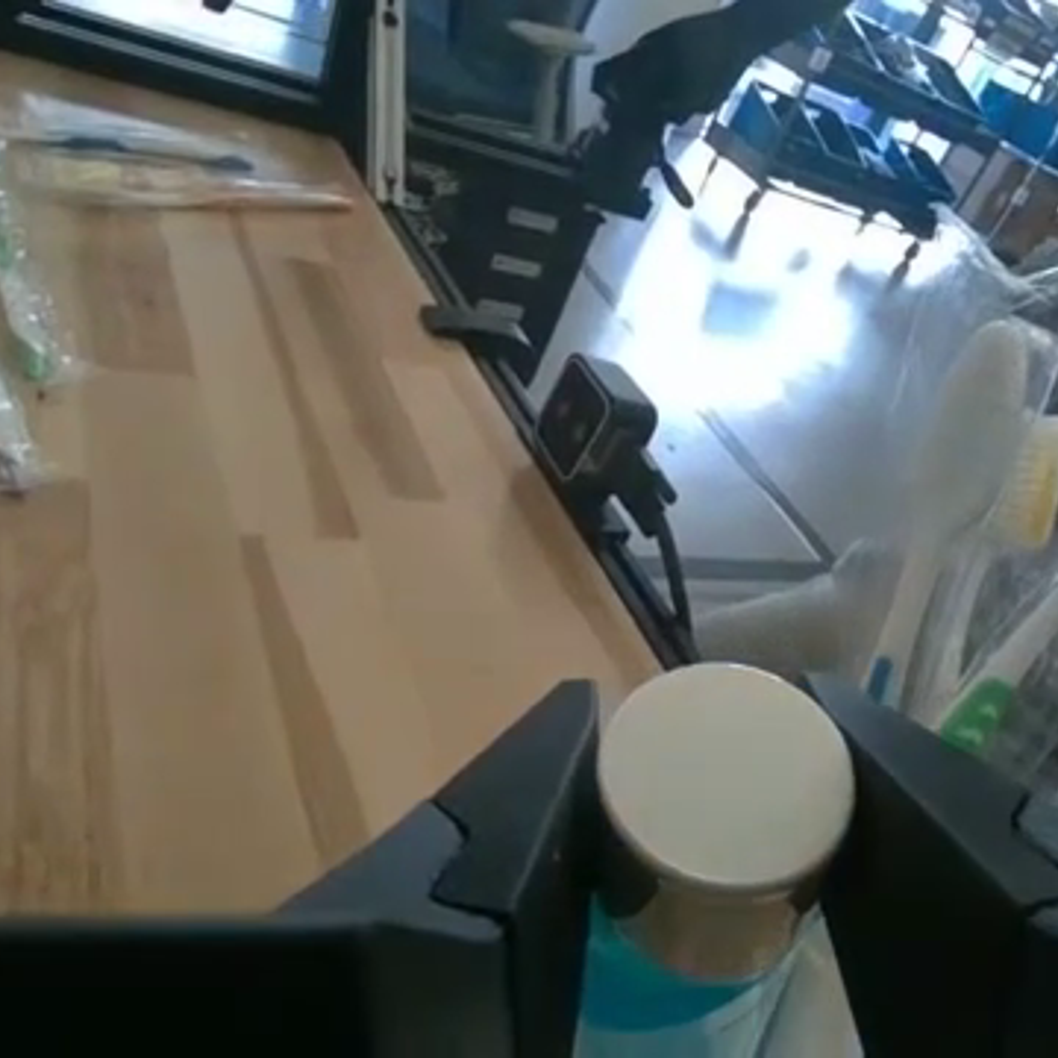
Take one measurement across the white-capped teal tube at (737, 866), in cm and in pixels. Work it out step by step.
Real size ≈ 1.8 cm
Edges: (605, 857), (822, 872)
Apparent size = √((822 − 605)² + (872 − 857)²) = 218 px
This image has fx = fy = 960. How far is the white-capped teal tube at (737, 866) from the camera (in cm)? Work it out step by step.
Distance from the camera = focal length × real size ÷ apparent size = 960 × 1.8 ÷ 218 = 7.9 cm
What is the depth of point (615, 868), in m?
0.08
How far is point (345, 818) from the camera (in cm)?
25.3
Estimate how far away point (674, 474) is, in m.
2.33
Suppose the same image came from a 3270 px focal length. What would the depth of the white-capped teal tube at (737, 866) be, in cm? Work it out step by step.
Distance from the camera = focal length × real size ÷ apparent size = 3270 × 1.8 ÷ 218 = 27.0 cm
